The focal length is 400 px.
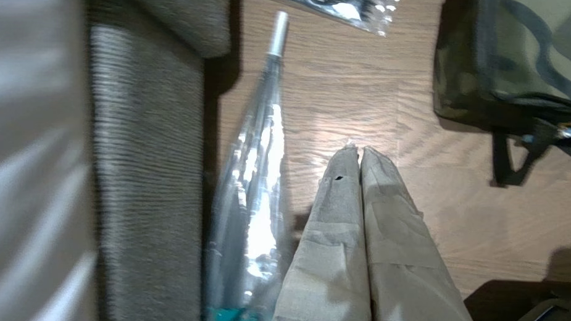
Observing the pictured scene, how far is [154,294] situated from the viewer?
1.217ft

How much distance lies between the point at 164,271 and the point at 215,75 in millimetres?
339

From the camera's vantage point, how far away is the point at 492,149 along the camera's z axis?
0.57 meters

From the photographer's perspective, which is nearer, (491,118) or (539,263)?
(491,118)

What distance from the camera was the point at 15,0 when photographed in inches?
9.04

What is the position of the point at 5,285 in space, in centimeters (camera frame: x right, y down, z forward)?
(-14.2, 6.4, 21.3)

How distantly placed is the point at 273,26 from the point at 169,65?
0.27m

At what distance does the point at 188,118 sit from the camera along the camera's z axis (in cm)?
45.9

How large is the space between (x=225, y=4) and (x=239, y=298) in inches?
14.47

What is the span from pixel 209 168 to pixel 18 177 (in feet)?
1.29

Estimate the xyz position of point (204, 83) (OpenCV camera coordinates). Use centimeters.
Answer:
(-12.3, -11.7, 63.3)

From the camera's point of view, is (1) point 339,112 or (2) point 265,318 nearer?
(2) point 265,318

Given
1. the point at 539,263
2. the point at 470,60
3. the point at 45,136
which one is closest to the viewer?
the point at 45,136

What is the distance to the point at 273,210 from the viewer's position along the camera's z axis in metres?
0.56

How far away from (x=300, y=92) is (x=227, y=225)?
226 millimetres

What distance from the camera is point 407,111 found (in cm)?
59.4

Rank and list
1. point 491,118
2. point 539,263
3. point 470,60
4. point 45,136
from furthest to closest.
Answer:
point 539,263
point 491,118
point 470,60
point 45,136

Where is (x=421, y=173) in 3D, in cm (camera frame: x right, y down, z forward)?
(20.2, 1.9, 58.4)

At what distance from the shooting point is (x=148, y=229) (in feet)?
1.19

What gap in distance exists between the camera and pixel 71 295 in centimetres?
26.1

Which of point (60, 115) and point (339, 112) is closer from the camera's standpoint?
point (60, 115)

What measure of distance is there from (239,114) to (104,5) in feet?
1.06

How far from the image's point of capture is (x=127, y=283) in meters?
0.33
